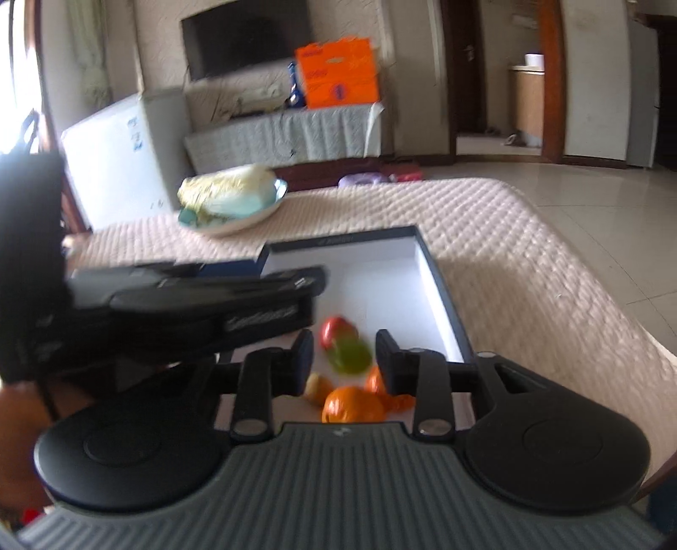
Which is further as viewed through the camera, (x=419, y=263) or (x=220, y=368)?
(x=419, y=263)

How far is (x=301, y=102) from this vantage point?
1816 millimetres

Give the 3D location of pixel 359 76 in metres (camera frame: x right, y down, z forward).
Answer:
(0.081, -0.978, 1.473)

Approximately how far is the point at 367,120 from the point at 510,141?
1.785 meters

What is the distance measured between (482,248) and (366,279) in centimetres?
15.0

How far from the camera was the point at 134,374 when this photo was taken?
117 mm

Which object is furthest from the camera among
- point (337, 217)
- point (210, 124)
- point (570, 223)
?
point (210, 124)

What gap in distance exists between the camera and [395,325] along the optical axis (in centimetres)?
26.9

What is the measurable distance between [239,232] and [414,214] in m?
0.274

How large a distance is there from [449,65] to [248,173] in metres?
1.903

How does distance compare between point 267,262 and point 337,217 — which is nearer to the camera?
point 267,262

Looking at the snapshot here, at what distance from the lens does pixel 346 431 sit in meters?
0.055

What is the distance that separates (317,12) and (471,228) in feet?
6.625

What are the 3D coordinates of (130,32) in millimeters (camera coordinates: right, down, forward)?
(-1681, -1785, 1527)

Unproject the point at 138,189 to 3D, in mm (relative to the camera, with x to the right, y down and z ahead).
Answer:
(-1314, -446, 1660)

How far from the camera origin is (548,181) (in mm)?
1804

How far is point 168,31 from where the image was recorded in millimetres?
1596

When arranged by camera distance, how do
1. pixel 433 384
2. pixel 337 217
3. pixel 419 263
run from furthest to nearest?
pixel 337 217, pixel 419 263, pixel 433 384

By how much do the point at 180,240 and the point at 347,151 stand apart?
4.597 ft

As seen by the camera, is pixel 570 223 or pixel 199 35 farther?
pixel 199 35

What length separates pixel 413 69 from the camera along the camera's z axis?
175.8 cm

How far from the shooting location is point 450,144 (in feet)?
6.684

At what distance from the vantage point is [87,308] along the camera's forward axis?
0.249ft
